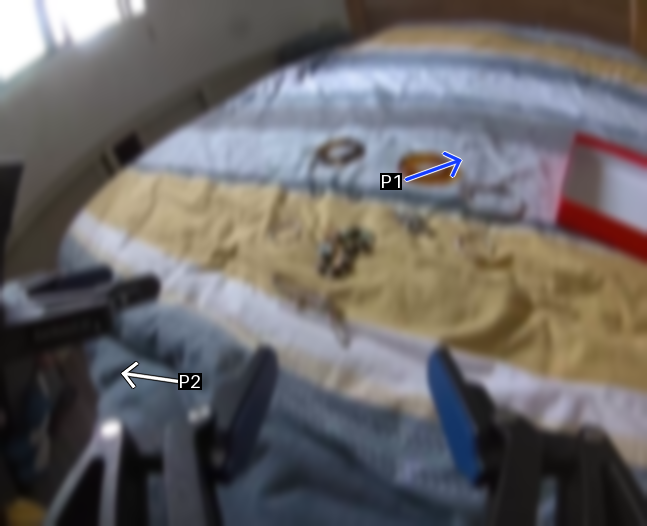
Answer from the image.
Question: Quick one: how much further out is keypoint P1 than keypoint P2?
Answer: 4.0 inches

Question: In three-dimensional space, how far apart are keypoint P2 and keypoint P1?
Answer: 20.6 inches

